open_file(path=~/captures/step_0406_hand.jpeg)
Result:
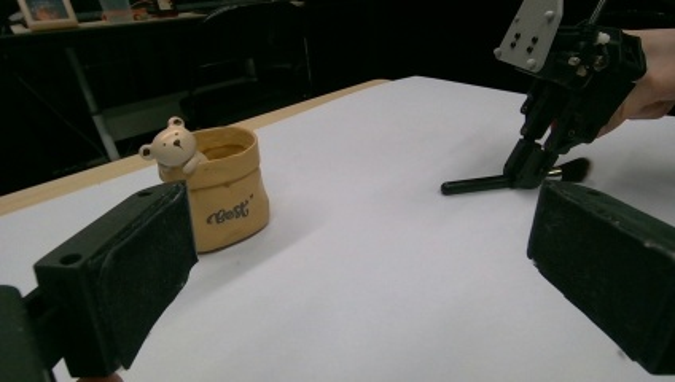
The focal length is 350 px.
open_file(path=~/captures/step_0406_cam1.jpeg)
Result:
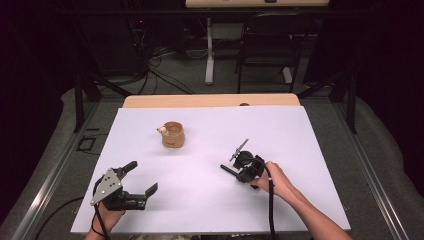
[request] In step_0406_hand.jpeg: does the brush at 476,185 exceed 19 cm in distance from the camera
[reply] Yes
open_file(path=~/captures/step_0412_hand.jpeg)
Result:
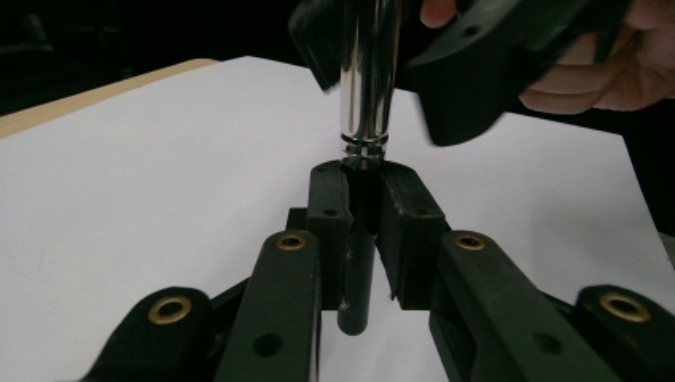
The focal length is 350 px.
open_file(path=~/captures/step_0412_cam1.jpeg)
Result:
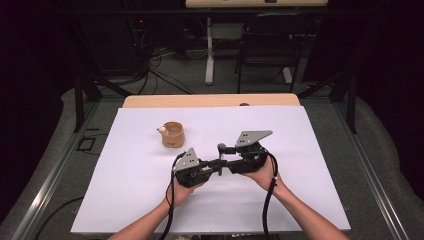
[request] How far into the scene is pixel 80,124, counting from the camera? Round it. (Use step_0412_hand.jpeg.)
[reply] Somewhere near 32 cm.
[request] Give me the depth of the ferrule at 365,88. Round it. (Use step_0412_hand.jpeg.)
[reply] I'd estimate 8 cm.
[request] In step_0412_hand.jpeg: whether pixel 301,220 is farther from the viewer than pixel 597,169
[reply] No
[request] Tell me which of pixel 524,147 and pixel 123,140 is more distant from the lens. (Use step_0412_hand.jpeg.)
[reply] That's pixel 524,147.
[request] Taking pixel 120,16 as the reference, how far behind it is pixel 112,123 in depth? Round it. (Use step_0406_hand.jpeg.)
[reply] That's about 42 cm.
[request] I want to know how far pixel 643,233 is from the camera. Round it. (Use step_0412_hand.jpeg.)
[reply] That's 25 cm.
